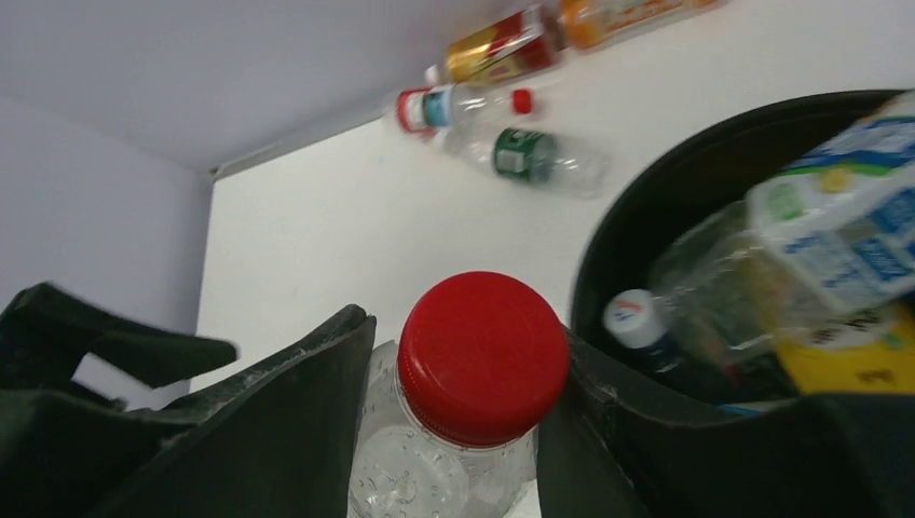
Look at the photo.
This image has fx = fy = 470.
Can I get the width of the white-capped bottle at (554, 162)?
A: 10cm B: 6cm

B

